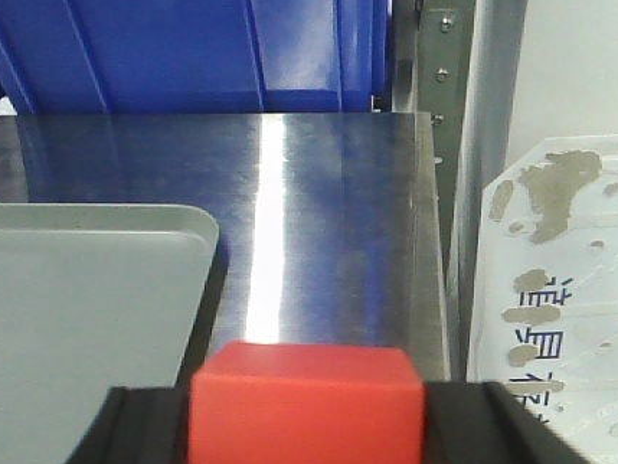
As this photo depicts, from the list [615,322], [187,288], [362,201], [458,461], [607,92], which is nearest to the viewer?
[458,461]

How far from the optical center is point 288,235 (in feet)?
1.487

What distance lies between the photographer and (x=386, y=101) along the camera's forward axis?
0.603 metres

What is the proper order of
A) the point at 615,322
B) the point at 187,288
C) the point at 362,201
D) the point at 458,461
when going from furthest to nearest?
the point at 615,322 > the point at 362,201 > the point at 187,288 > the point at 458,461

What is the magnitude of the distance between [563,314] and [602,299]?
0.052 meters

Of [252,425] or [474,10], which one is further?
[474,10]

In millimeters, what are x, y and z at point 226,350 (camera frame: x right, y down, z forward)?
(-13, 19, 112)

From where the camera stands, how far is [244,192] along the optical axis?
0.493m

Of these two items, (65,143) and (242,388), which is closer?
(242,388)

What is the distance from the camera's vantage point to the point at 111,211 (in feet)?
1.514

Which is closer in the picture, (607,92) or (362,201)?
(362,201)

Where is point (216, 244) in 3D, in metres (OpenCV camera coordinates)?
(-0.056, 0.007, 0.434)

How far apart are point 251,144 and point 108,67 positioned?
13.4 centimetres

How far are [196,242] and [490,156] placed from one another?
48.3cm

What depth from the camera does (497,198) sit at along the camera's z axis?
0.846m

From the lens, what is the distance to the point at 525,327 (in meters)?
0.968

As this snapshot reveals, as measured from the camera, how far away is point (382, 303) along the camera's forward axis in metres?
0.404

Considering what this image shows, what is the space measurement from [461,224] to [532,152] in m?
0.150

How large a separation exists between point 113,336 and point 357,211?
17.6cm

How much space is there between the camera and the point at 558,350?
39.06 inches

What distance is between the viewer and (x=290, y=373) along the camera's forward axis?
0.098 meters

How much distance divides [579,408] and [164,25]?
843mm

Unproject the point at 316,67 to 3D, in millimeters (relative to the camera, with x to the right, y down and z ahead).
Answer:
(6, -128, 555)
